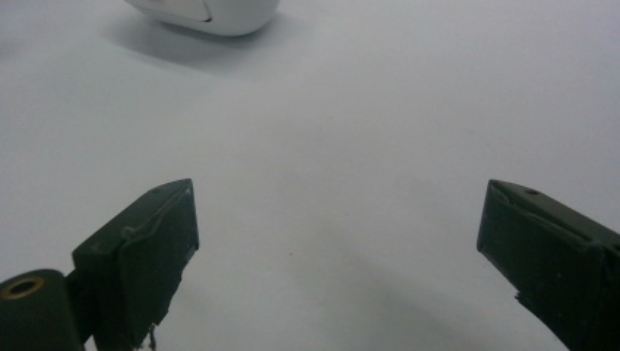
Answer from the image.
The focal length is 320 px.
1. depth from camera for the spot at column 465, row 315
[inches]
Approximately 5.0 inches
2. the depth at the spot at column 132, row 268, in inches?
Approximately 2.4 inches
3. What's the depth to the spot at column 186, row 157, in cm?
Approximately 17.5 centimetres
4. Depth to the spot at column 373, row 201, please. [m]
Approximately 0.157 metres
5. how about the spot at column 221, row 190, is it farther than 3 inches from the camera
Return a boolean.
True
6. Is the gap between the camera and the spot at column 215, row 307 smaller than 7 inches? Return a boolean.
True
